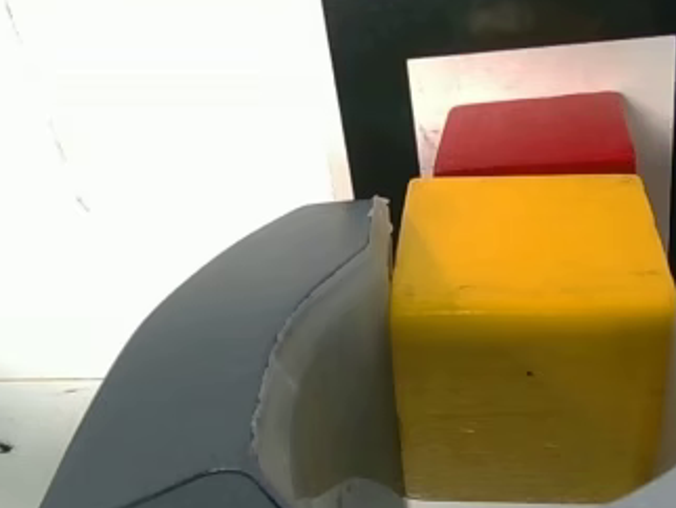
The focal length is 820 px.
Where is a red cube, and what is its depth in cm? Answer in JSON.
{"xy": [572, 135], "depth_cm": 17.0}
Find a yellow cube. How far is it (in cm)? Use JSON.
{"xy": [530, 313], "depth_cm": 11.3}
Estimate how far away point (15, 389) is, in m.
0.268
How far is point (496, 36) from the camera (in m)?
0.188
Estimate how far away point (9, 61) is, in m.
0.209
